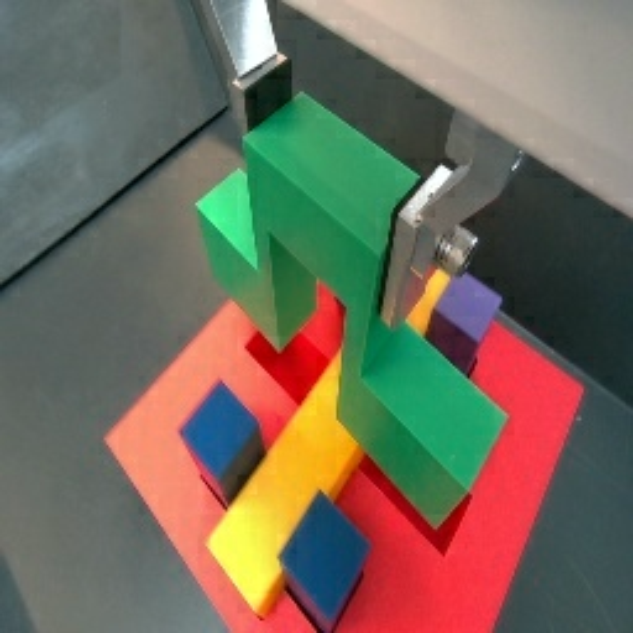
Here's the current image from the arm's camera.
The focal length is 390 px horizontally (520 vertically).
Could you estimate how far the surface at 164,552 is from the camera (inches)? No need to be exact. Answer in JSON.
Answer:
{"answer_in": 11}
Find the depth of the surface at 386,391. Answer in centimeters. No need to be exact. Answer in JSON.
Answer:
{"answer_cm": 16}
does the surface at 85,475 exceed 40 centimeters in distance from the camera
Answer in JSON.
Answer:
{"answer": false}
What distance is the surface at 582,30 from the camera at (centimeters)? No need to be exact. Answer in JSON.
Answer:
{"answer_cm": 5}
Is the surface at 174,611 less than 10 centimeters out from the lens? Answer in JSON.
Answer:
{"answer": false}
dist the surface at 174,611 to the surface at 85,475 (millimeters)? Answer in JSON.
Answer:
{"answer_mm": 109}
